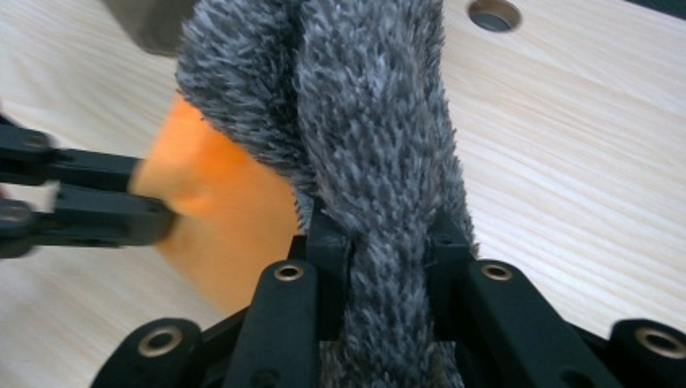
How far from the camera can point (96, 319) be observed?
0.195 meters

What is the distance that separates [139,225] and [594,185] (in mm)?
275

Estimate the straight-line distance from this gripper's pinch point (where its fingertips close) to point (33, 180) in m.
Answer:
0.117

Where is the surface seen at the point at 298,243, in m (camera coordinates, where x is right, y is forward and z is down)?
(-0.011, 0.089, 0.012)

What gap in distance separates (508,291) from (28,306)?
0.823 ft

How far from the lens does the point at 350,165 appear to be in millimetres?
74

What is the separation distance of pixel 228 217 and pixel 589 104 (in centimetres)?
29.1

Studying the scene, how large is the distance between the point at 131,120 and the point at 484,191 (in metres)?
0.258

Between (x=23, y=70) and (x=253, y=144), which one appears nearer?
(x=253, y=144)

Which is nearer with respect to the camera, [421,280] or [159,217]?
[421,280]

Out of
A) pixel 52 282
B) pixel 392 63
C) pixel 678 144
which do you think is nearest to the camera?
pixel 392 63

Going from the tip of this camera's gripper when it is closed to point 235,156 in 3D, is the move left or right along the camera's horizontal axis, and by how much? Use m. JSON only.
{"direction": "left", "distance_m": 0.043}

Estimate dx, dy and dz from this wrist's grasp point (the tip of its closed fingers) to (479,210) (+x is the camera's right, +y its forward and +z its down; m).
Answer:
(0.082, 0.119, 0.002)

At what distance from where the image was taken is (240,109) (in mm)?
80

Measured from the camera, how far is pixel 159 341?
0.192ft

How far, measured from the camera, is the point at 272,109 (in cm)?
8.3

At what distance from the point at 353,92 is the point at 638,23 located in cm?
38.5

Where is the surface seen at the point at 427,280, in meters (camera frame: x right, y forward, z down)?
(0.019, 0.077, 0.019)

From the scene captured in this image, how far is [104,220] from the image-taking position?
0.116 m

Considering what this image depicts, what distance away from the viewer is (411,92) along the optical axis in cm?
7.3

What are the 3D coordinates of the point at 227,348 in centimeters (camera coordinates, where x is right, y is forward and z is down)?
(-2.2, 6.7, 2.9)

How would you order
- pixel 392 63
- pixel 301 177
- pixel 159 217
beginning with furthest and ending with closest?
pixel 159 217
pixel 301 177
pixel 392 63

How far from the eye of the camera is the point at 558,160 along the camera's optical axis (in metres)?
0.250

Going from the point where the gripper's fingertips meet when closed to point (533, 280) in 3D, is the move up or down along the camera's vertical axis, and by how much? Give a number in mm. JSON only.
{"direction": "down", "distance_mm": 44}

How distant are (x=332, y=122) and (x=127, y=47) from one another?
0.978ft

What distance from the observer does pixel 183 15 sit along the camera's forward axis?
253 mm
